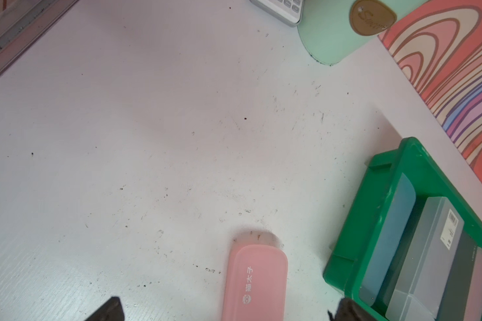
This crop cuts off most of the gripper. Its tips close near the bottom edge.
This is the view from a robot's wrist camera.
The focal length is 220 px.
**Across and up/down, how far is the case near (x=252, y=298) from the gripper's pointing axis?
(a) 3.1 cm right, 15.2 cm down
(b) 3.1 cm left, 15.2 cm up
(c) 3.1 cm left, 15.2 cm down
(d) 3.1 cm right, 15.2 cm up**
(a)

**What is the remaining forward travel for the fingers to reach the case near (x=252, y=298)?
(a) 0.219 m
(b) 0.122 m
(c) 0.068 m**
(b)

